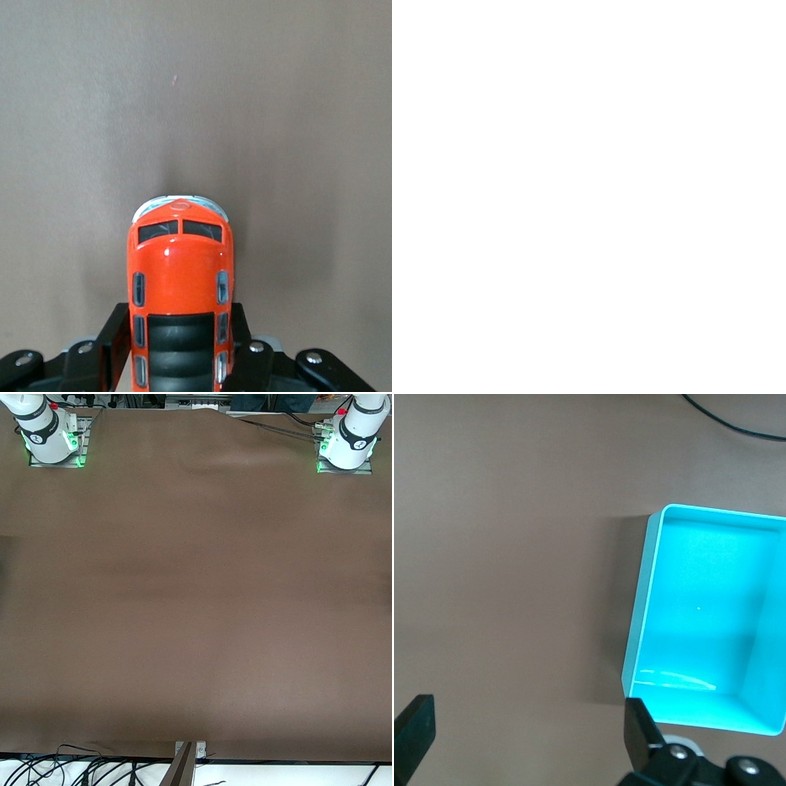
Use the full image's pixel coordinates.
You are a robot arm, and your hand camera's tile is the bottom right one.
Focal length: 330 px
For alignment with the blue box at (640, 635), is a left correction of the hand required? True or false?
false
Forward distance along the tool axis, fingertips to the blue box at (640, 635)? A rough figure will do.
about 30 centimetres
